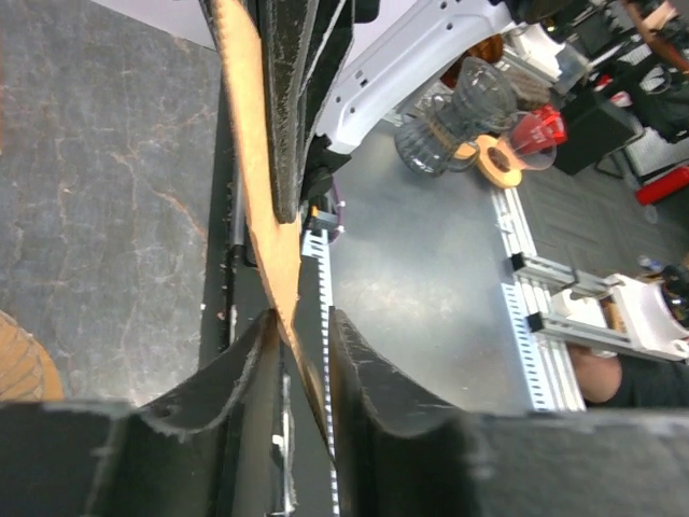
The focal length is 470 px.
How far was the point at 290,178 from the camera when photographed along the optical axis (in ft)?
0.47

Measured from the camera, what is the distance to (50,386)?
0.24 meters

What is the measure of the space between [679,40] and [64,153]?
373.5 cm

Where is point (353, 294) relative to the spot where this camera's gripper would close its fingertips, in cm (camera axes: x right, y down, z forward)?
(2.4, 2.8, 45.6)

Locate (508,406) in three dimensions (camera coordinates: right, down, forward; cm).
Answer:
(22.8, 20.8, 66.8)

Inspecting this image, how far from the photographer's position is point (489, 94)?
2.279ft

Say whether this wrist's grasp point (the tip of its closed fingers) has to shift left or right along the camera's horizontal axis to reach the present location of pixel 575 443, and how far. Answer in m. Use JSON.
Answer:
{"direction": "right", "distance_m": 0.030}

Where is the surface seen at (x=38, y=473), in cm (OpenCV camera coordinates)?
(-2.0, 1.4, 2.9)

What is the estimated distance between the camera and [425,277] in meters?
0.70

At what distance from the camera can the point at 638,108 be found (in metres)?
3.48

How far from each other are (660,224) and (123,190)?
432.4cm

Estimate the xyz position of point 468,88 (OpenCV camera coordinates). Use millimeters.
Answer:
(181, -249, 699)

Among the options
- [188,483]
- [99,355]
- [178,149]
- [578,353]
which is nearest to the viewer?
[188,483]

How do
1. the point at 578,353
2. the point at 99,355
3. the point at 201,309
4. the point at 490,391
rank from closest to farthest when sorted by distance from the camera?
the point at 99,355 → the point at 201,309 → the point at 490,391 → the point at 578,353

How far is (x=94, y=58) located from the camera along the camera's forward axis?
1.789 feet

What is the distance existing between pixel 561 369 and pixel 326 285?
443 millimetres

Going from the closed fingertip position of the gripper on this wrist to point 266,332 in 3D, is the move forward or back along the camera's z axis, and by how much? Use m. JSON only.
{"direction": "back", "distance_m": 0.029}

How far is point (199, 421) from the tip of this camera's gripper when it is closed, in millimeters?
83

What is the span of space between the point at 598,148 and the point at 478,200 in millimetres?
2808

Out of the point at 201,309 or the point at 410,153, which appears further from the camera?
the point at 410,153

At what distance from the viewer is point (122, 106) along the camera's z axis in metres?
0.54

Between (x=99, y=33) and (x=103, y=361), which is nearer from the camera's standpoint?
(x=103, y=361)

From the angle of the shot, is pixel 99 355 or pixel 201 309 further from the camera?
pixel 201 309

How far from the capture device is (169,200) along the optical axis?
1.691 feet

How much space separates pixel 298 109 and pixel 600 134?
3.52 metres

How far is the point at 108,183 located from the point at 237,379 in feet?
1.54

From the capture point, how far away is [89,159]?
0.48 metres
